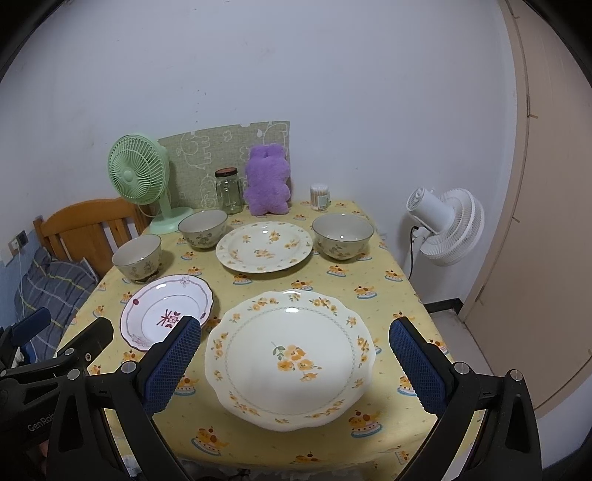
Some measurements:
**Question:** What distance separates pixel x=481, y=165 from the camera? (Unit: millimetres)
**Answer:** 691 millimetres

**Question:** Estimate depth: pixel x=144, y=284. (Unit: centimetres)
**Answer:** 41.3 centimetres

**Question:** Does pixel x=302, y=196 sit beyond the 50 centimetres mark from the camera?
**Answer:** yes

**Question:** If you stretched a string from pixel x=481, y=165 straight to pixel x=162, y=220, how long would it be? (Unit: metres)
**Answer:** 1.277 metres

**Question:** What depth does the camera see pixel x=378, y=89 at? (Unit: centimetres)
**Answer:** 56.2 centimetres

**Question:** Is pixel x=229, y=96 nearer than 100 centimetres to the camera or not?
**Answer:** yes

